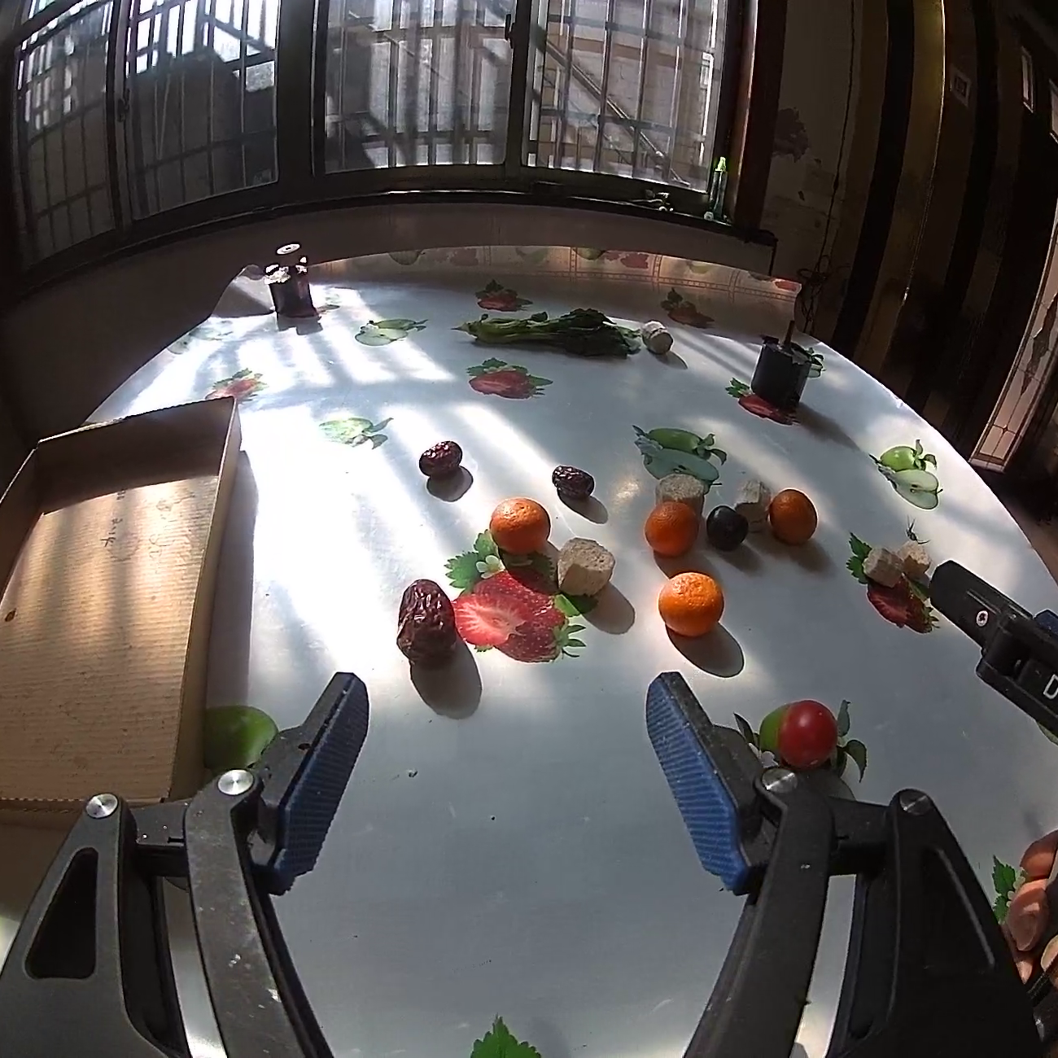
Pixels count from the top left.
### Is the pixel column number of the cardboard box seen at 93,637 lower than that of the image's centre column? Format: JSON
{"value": "yes"}

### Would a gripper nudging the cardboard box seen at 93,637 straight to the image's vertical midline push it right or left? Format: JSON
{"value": "right"}

